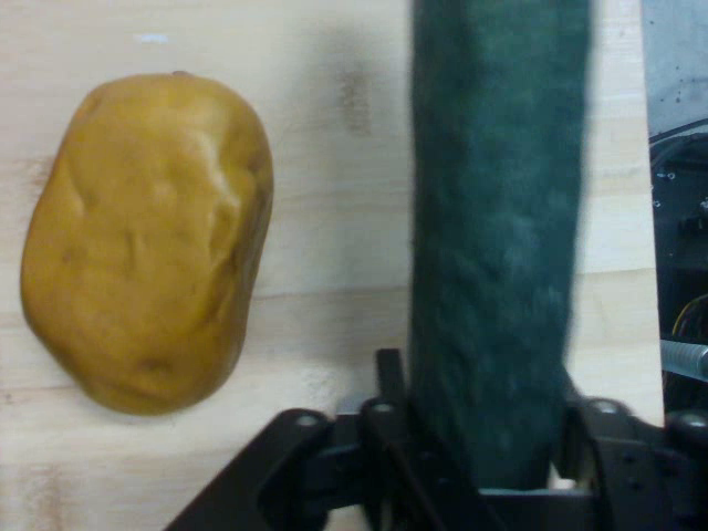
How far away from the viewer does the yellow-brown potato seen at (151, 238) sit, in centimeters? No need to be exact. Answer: 17 cm.
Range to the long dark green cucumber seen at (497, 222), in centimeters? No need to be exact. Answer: 12 cm.
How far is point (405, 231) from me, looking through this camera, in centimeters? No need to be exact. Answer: 22 cm.
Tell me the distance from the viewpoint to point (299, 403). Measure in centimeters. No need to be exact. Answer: 22 cm.
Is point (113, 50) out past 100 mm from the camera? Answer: Yes.
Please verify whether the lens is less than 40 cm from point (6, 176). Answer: Yes.
